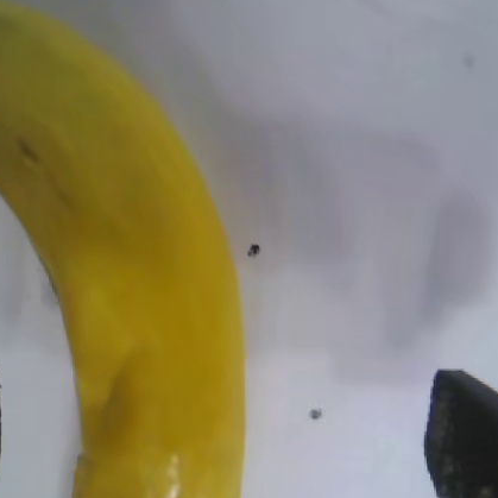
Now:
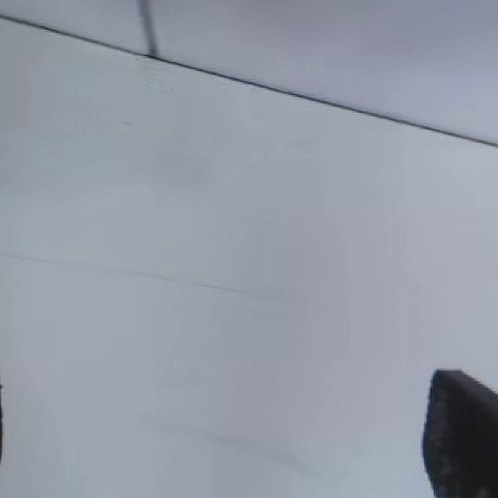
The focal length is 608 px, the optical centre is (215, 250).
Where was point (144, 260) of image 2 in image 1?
out of view
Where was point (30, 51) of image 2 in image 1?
out of view
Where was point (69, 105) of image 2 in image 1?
out of view
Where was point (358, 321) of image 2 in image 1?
out of view
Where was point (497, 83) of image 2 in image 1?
out of view
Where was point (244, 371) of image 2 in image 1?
out of view
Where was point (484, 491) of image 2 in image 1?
on the gripper
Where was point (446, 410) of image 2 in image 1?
on the gripper
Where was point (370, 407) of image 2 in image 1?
out of view
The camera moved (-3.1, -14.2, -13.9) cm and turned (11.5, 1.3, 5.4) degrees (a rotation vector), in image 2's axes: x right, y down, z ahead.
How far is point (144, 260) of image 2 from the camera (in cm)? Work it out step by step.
Match in image 1: out of view, so can't triangulate
Depth ≈ 29.4 cm
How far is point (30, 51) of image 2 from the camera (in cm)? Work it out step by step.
Match in image 1: out of view, so can't triangulate
Depth ≈ 30.5 cm
